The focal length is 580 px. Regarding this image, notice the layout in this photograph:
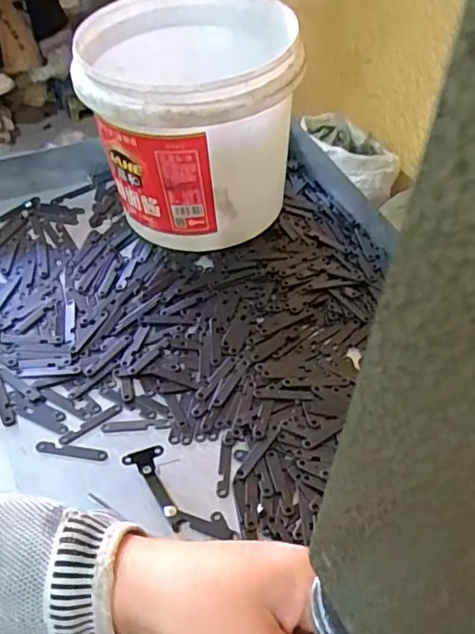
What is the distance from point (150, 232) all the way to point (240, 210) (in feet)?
0.303

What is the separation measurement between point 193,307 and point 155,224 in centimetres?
9.8

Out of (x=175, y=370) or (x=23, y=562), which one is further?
(x=175, y=370)

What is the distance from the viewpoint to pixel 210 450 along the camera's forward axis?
414 millimetres

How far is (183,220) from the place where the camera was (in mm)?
542

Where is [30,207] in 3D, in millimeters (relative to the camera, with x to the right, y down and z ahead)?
(-211, -108, 620)

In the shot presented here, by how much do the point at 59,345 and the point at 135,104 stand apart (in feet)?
0.639

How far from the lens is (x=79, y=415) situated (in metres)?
0.433

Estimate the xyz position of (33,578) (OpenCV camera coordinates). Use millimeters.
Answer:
(-91, 116, 243)

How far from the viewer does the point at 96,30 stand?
1.792ft

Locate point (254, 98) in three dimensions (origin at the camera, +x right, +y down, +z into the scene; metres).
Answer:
(0.013, -0.160, 0.470)

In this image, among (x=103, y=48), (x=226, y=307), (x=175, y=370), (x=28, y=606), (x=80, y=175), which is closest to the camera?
(x=28, y=606)

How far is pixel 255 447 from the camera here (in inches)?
16.01

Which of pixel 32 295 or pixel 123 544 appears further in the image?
pixel 32 295

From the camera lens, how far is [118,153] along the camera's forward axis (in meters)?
0.522

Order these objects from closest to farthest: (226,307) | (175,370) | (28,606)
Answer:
(28,606), (175,370), (226,307)

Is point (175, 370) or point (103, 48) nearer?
point (175, 370)

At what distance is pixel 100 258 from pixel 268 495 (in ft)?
0.959

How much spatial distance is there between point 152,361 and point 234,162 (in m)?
0.179

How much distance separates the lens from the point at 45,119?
7.645 ft

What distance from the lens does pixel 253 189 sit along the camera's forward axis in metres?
0.534

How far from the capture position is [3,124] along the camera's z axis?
225.0cm

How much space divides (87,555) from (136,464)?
151mm
